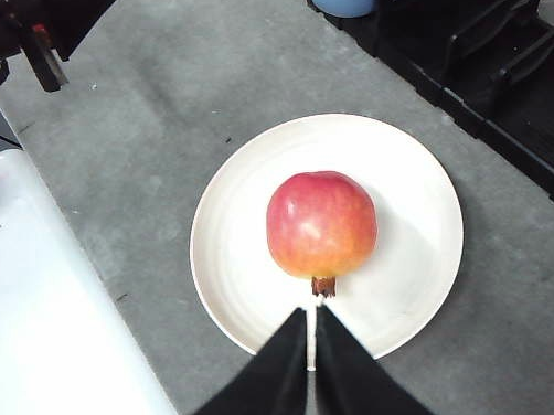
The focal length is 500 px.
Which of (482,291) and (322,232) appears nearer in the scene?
(322,232)

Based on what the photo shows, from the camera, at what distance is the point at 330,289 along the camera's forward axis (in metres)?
0.346

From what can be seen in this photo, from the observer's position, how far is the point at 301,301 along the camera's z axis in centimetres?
36.7

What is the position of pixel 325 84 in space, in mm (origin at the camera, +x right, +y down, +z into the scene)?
(44, -113, 456)

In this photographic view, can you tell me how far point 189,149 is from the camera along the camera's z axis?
45.7cm

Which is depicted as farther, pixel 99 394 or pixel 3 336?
pixel 3 336

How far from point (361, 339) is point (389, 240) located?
0.078 metres

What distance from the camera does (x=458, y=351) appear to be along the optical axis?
1.087 feet

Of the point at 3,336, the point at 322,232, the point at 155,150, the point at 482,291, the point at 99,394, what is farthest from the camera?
the point at 155,150

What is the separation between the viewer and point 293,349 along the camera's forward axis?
0.328 ft

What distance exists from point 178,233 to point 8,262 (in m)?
0.151

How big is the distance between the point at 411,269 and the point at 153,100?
29.4 centimetres

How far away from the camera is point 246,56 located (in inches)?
19.35

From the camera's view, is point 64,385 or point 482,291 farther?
point 64,385

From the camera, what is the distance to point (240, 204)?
0.408 m

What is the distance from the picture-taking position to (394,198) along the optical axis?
1.276 ft

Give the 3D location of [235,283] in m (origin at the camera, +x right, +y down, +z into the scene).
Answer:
(-0.031, 0.057, 0.382)

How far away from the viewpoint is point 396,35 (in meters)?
0.437

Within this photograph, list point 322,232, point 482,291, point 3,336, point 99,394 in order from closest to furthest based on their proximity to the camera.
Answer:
point 322,232, point 482,291, point 99,394, point 3,336

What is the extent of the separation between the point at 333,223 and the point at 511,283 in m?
0.138

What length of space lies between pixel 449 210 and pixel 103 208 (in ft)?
0.958

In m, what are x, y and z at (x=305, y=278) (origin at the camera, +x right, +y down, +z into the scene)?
(0.020, 0.050, 0.347)

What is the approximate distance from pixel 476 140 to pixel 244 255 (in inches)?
8.20
